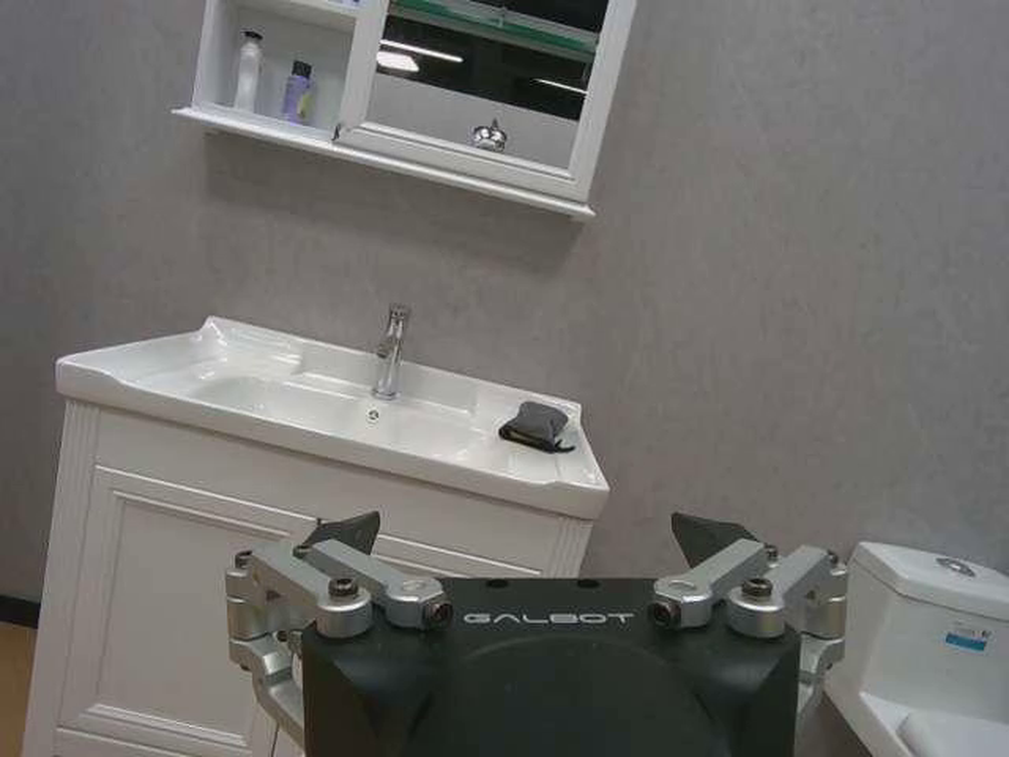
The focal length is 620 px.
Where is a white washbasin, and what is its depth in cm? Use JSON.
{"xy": [240, 379], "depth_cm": 115.2}
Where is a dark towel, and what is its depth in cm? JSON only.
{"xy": [538, 425], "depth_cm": 117.9}
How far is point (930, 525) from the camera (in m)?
1.34
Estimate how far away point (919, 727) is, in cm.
111.3
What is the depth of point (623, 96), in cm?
121.0
